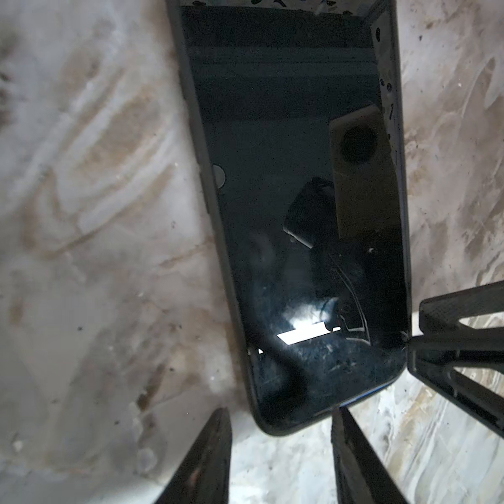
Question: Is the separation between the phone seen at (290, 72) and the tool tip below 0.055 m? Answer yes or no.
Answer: no

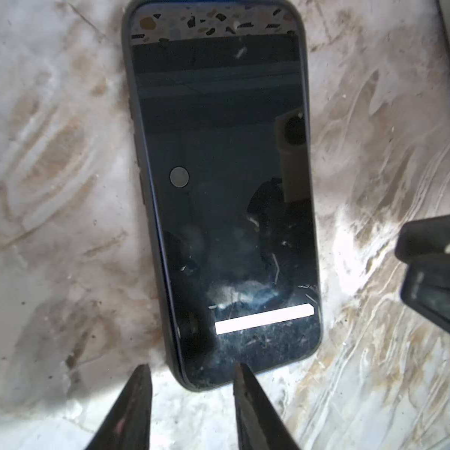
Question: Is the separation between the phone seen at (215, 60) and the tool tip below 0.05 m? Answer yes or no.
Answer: no

